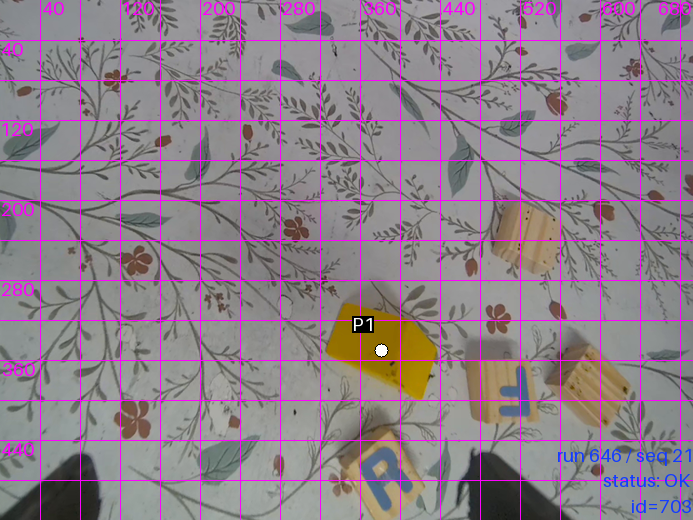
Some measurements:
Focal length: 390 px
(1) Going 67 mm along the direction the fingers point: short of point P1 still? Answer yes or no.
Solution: Yes
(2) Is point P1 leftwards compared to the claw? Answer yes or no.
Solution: No
